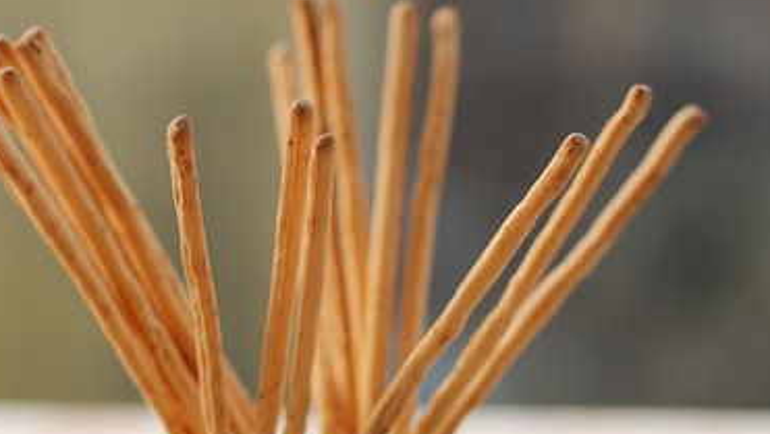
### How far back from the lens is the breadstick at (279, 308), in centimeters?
The depth is 74.6 cm.

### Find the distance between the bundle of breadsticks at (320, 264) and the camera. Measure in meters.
Maybe 0.729 m.

